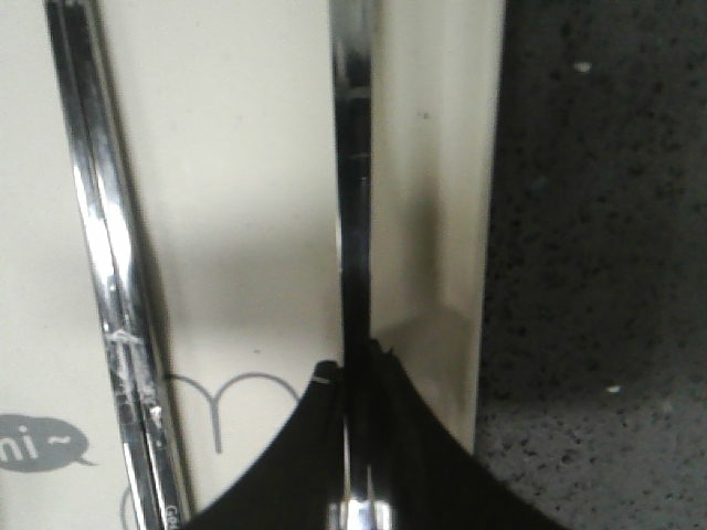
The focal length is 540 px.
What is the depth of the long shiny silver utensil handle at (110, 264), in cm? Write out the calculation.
Actual size ≈ 1.2 cm
Edges: (90, 268), (138, 259)
Size in the image = √((138 - 90)² + (268 - 259)²) = 49 px
Depth = focal length · actual size / size in the image = 540 · 1.2 / 49 = 13.2 cm
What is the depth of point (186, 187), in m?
0.119
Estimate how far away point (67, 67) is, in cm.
11.0
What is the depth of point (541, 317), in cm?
12.7
